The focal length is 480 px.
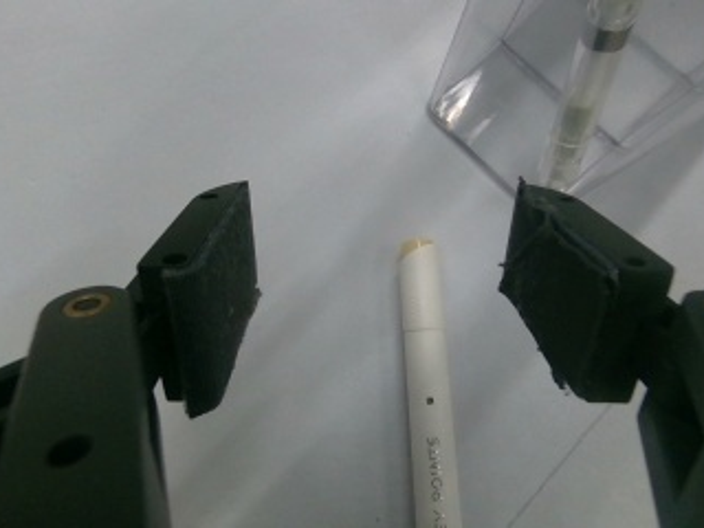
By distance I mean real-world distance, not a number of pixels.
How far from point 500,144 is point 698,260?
0.258 ft

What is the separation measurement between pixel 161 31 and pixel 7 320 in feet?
0.36

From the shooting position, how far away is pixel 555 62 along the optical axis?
17.6 cm

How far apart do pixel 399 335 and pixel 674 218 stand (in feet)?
0.35

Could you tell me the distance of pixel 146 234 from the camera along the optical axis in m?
0.15

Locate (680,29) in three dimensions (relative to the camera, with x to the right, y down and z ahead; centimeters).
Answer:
(12.7, -9.1, 18.4)

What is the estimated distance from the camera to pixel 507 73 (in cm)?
17.4

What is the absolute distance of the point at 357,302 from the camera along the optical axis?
15.2 centimetres

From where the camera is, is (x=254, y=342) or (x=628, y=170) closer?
(x=254, y=342)

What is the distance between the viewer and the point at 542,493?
0.14m

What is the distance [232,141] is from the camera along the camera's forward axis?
162 mm

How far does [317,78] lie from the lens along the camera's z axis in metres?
0.17

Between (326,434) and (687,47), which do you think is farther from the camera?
(687,47)

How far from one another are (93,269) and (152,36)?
0.281 feet

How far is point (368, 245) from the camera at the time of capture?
0.514 ft

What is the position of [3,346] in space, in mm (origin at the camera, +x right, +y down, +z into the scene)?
(-105, 25, 142)
